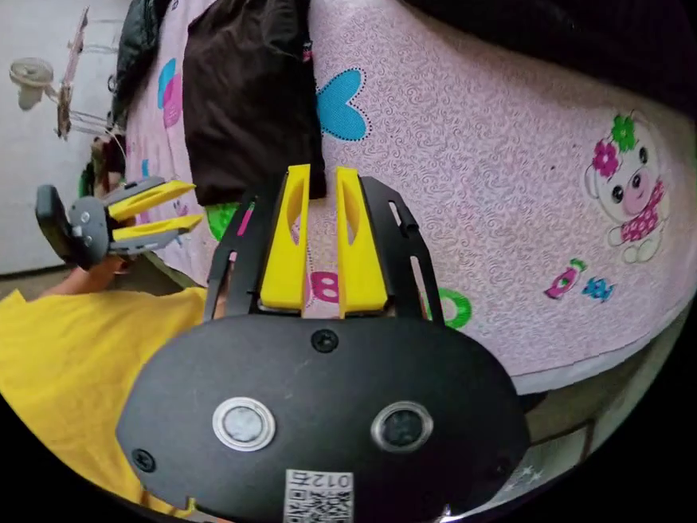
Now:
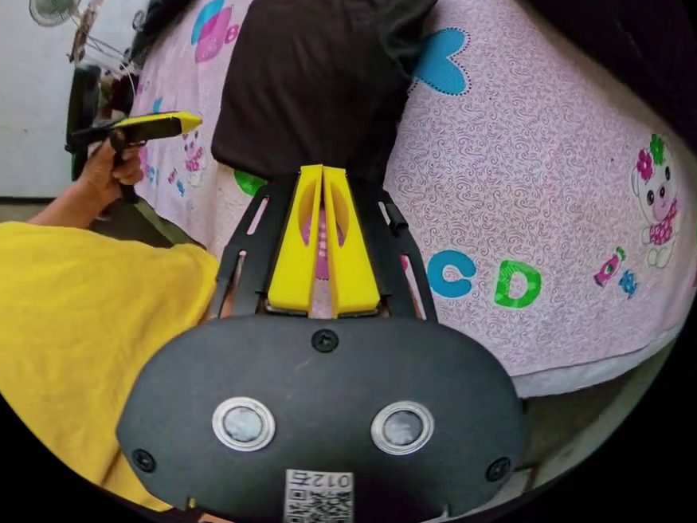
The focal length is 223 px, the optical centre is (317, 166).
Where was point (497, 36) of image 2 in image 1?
[393, 66]
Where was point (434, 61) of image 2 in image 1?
[335, 110]
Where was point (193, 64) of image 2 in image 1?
[164, 128]
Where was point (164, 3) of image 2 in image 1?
[128, 70]
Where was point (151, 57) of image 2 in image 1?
[131, 120]
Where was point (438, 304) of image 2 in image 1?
hidden
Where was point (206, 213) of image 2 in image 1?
[203, 260]
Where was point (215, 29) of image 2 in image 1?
[173, 94]
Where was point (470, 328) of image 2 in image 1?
hidden
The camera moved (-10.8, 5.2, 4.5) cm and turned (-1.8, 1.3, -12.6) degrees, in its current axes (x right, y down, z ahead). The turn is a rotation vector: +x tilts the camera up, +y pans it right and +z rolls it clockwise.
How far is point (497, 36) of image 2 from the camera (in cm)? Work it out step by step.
In image 1: (393, 66)
Lens distortion: too large to triangulate
Depth by eye: about 18.7 cm
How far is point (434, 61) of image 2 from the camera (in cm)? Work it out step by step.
In image 1: (335, 110)
Lens distortion: too large to triangulate
Depth by eye: about 22.9 cm
